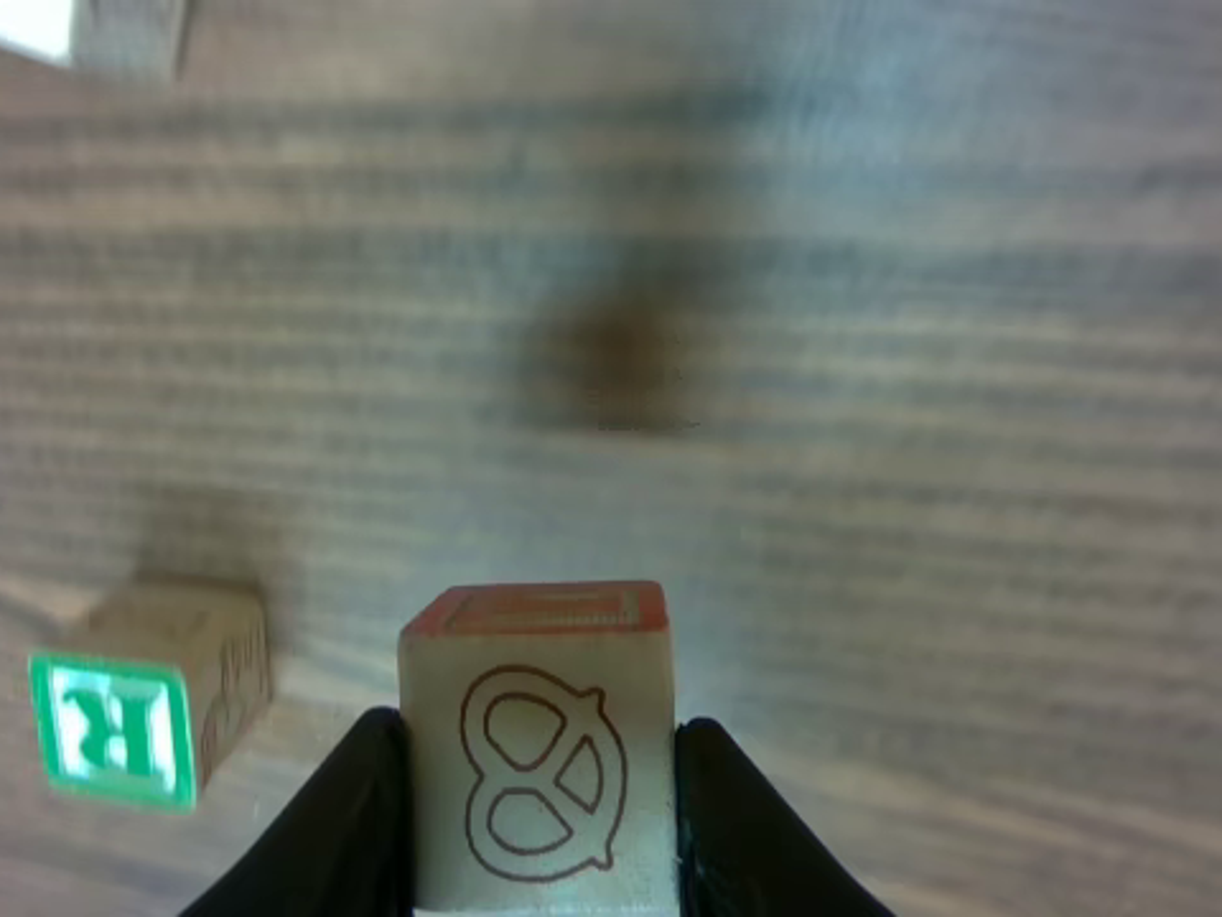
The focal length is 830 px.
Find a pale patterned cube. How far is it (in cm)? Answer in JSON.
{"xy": [535, 661], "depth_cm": 8.7}
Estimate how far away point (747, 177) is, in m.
0.135
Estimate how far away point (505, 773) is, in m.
0.087
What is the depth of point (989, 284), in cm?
13.6
